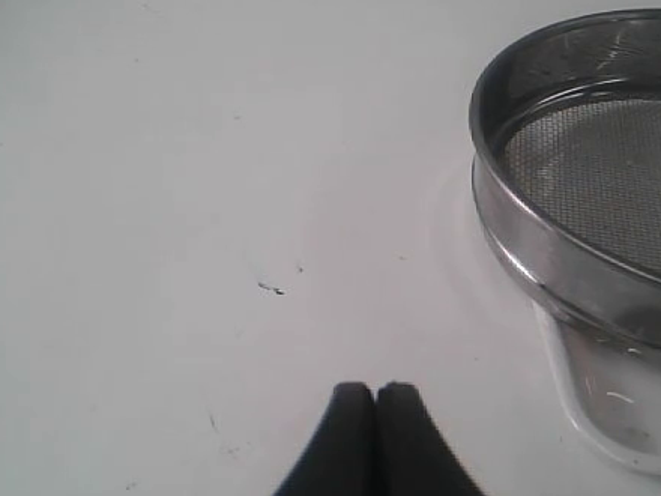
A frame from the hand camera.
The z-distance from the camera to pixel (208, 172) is 0.395 m.
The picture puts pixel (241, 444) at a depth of 0.269 m.
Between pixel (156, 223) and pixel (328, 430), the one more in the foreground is pixel (328, 430).
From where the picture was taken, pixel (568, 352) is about 0.286 m away.
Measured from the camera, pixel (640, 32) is 0.365 m away.
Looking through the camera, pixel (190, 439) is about 0.273 m away.
